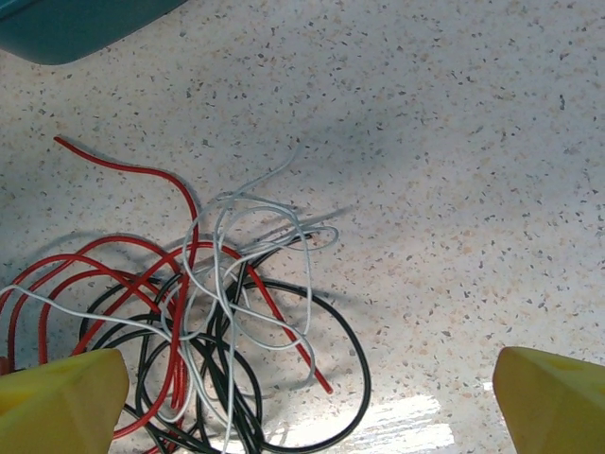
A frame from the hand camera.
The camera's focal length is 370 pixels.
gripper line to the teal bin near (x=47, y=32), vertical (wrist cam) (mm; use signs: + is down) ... -80
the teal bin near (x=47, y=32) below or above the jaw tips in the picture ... above
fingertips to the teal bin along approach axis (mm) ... 144
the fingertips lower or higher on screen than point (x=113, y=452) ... higher
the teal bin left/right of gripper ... left
